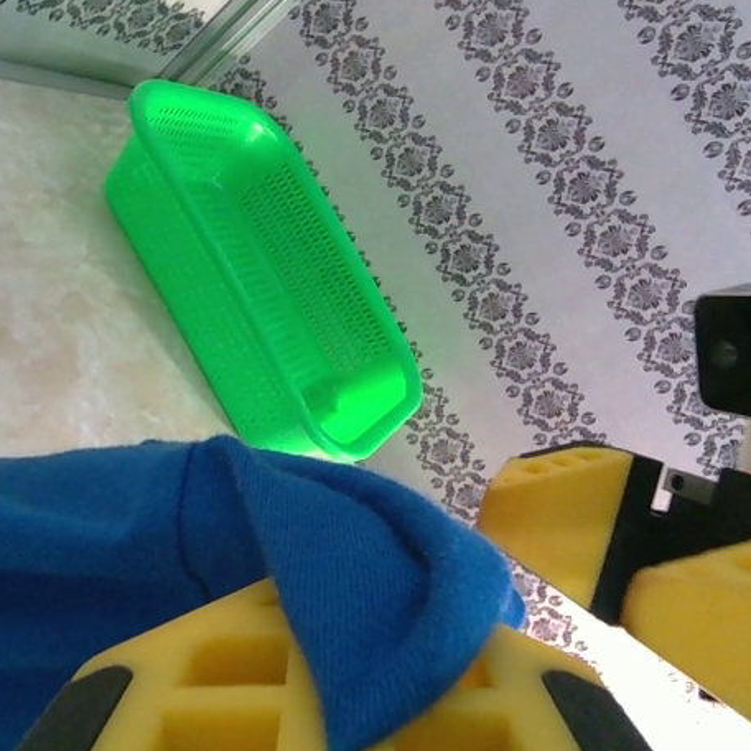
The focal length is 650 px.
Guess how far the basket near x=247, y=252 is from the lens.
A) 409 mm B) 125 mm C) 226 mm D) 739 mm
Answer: D)
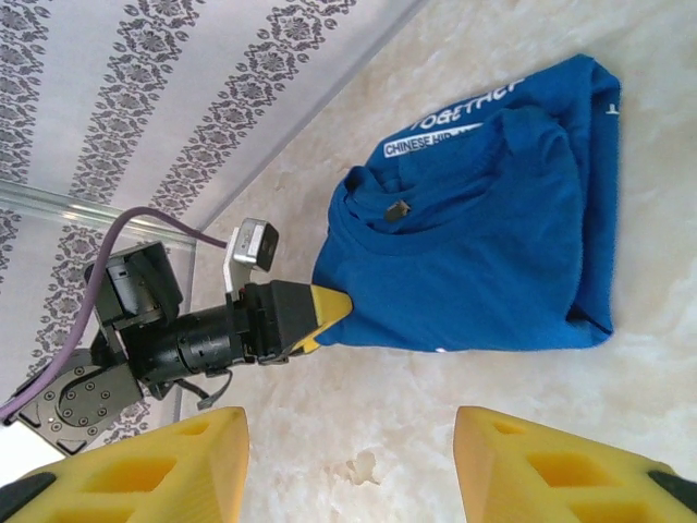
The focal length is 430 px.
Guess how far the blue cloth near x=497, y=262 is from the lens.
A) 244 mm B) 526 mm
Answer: A)
